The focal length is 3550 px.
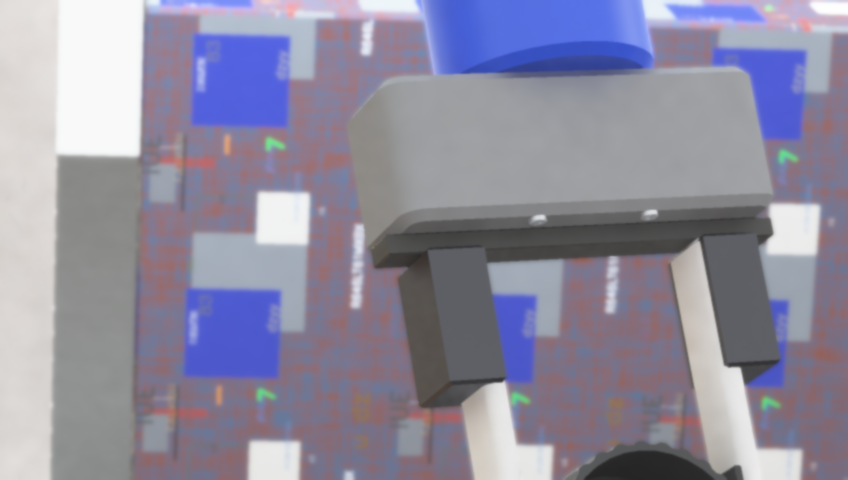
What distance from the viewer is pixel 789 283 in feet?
12.312

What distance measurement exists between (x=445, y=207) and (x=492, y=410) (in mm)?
56

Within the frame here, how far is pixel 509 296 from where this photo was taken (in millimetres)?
3728

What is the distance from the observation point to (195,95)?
364.5 cm

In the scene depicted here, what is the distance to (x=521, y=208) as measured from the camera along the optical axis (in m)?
0.969

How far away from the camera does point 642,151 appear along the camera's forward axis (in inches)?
38.86

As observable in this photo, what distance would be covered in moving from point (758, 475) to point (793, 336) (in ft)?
9.211

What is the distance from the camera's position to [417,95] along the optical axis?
3.176 feet

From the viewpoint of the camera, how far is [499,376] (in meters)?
0.956

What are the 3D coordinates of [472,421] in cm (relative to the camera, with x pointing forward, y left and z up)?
(96.6, -1.3, -4.9)

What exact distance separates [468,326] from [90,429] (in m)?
3.415

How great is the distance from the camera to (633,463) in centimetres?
97.3

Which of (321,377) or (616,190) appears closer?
(616,190)

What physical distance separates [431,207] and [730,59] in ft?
9.037

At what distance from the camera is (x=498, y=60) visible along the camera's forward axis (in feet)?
3.213

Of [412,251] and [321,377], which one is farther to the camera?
[321,377]

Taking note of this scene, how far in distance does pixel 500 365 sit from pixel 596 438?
2.827m

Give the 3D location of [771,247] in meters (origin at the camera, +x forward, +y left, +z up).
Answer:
(3.741, -0.367, -0.008)

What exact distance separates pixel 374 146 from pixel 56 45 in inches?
32.36

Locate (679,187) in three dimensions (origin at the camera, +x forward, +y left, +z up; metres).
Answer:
(0.987, -0.071, 0.015)
